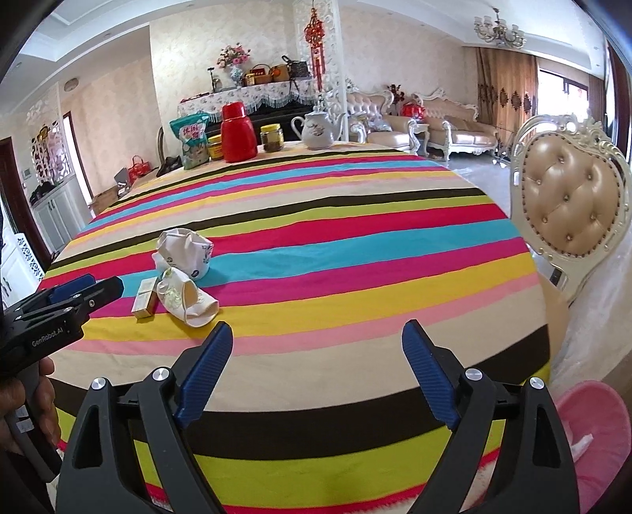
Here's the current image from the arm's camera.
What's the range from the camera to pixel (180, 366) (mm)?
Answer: 81
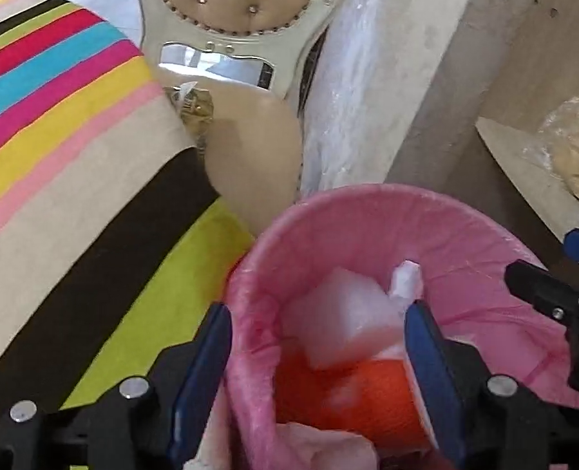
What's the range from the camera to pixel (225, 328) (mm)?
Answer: 114
